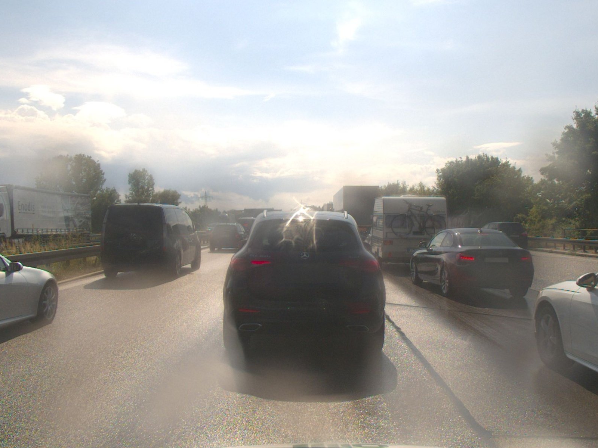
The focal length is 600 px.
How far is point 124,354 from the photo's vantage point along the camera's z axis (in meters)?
7.03

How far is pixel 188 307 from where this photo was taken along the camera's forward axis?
36.7ft

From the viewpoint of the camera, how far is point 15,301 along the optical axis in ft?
25.8

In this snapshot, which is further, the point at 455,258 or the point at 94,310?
the point at 455,258

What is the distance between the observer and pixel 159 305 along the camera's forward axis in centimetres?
1154

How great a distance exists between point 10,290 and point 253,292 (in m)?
3.53

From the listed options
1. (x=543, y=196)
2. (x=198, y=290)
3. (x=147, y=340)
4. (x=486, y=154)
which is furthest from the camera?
(x=486, y=154)

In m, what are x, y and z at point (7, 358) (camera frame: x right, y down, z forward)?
(-3.31, 1.46, 6.92)

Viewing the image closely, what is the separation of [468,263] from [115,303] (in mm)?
7056

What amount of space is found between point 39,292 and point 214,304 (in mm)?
3626

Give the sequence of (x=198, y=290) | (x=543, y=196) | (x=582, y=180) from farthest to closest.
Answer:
(x=543, y=196) → (x=582, y=180) → (x=198, y=290)

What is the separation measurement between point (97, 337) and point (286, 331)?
3119mm

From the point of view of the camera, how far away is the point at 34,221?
1593 inches

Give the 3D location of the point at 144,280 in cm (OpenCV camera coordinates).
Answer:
(-411, 144, 1618)

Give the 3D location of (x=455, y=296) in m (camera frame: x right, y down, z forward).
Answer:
(3.28, 1.46, 12.61)

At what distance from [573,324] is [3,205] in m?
37.0

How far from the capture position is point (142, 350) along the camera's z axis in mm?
7267

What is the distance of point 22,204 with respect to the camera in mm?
39087

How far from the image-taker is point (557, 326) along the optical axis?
645 cm

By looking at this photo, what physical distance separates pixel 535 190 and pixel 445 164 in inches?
946

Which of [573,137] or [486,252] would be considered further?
[573,137]

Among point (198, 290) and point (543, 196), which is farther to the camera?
point (543, 196)

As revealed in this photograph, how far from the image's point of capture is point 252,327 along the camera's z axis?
246 inches
